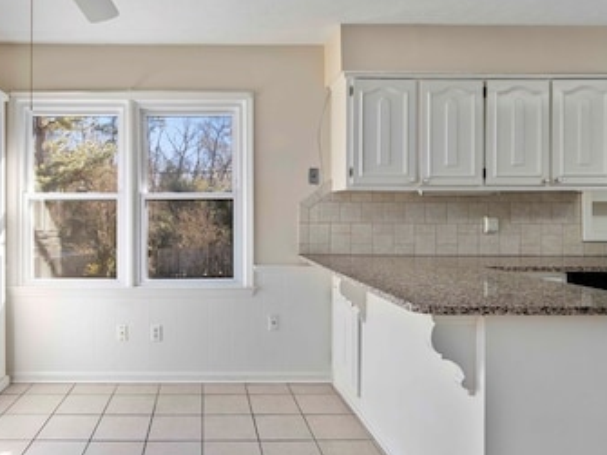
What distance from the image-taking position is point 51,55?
10.6 feet

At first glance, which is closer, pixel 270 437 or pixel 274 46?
pixel 270 437

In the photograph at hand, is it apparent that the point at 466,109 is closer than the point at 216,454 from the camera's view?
No

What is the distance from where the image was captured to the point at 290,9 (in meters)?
2.98

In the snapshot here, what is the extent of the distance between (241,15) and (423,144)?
1.41m

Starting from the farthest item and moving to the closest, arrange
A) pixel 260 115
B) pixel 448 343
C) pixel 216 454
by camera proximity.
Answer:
pixel 260 115, pixel 216 454, pixel 448 343

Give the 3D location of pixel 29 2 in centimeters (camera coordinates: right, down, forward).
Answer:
(-158, -130, 256)

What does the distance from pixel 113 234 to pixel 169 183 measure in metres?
0.56

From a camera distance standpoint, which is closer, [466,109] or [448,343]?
[448,343]

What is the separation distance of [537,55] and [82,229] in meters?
3.32

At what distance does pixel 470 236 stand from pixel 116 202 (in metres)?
2.52

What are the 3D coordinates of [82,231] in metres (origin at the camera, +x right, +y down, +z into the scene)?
(-1.64, 0.03, 3.36)

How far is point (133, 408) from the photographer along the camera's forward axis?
9.51 feet

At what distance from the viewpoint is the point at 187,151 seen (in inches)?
139

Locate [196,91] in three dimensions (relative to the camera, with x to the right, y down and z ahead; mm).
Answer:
(-785, -976, 3422)

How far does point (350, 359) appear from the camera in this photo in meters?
3.15

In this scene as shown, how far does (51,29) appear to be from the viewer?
2.97 metres

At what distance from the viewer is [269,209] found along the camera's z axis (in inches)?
141

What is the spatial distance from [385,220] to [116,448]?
7.55 ft

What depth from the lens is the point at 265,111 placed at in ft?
11.7

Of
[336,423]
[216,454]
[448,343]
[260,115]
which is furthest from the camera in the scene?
[260,115]

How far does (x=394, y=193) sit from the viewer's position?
366 centimetres

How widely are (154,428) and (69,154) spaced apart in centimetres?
200
